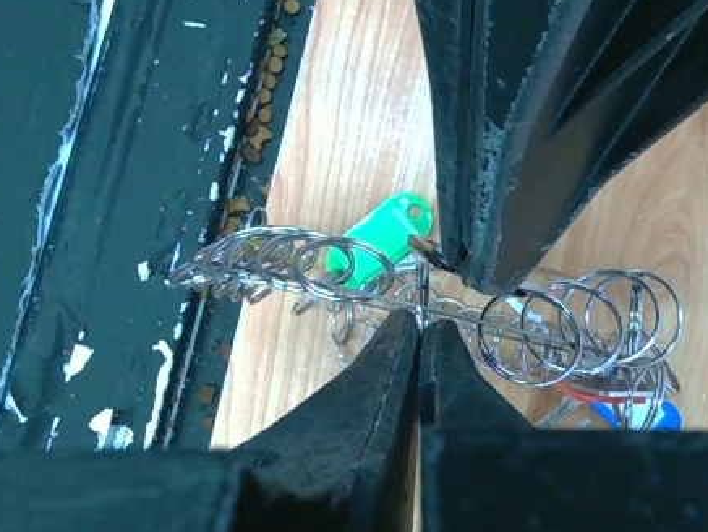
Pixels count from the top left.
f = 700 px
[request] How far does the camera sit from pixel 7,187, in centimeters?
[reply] Estimated at 30.2 cm.
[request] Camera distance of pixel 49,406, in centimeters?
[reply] Depth: 30.0 cm.
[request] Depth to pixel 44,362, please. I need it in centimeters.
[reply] Maybe 30.0 cm.
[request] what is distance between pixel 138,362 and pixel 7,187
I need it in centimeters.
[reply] roughly 8.9 cm
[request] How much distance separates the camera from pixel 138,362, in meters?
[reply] I'd estimate 0.297 m.
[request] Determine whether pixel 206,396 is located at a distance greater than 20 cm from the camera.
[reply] yes
